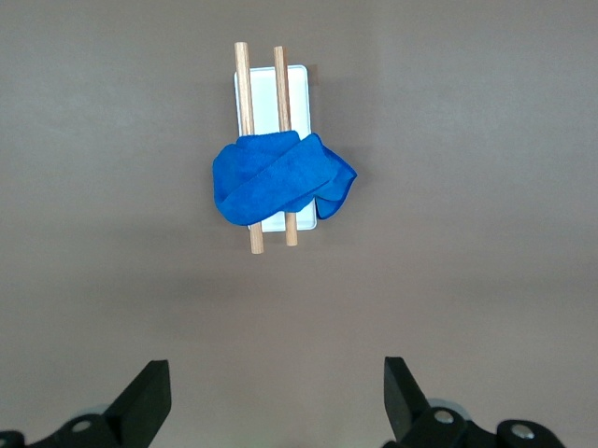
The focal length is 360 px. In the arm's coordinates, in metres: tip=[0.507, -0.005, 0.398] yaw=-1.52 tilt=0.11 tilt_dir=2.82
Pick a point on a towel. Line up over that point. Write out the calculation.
Towel: pixel (277, 176)
Spot straight below the gripper: (305, 218)
Gap right in the image: about -0.027 m
Gap up in the image: about 0.071 m
Image right, in the arm's axes = (cos(yaw), sin(yaw)) = (cos(-1.52), sin(-1.52)) = (0.051, -0.999)
Image up, in the arm's axes = (-sin(yaw), cos(yaw)) = (0.999, 0.051)
Move = gap right * image right + gap up * image up = -0.027 * (0.051, -0.999) + 0.071 * (0.999, 0.051) = (0.070, 0.031) m
Target = tip + move = (0.507, -0.005) + (0.070, 0.031) = (0.577, 0.026) m
Length of the move = sqrt(0.070^2 + 0.031^2) = 0.077 m
Already lined up (within 0.02 m)? 0.077 >= 0.02, so no
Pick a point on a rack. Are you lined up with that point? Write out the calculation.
Rack: pixel (297, 85)
Spot straight below the gripper: (305, 218)
Gap right in the image: about -0.007 m
Gap up in the image: about 0.195 m
Image right, in the arm's axes = (cos(yaw), sin(yaw)) = (cos(-1.52), sin(-1.52)) = (0.051, -0.999)
Image up, in the arm's axes = (-sin(yaw), cos(yaw)) = (0.999, 0.051)
Move = gap right * image right + gap up * image up = -0.007 * (0.051, -0.999) + 0.195 * (0.999, 0.051) = (0.194, 0.017) m
Target = tip + move = (0.507, -0.005) + (0.194, 0.017) = (0.701, 0.012) m
Length of the move = sqrt(0.194^2 + 0.017^2) = 0.195 m
Lined up (within 0.02 m)? 0.195 >= 0.02, so no
